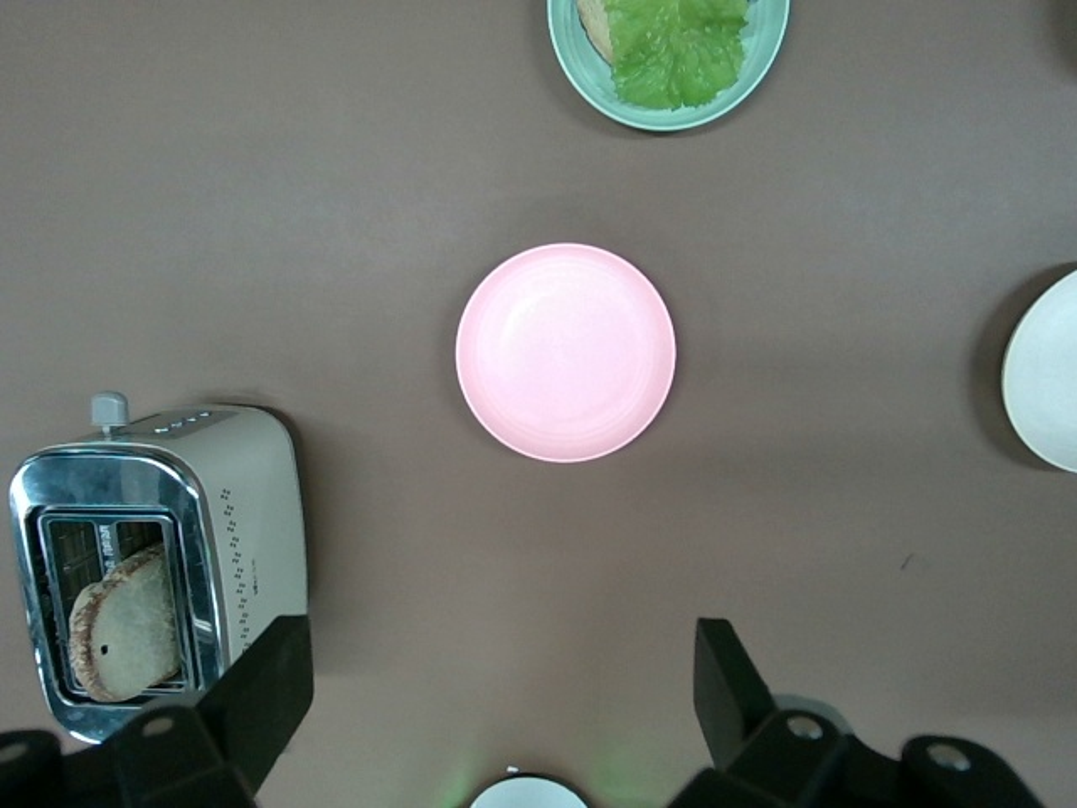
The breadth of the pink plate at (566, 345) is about 199 mm.
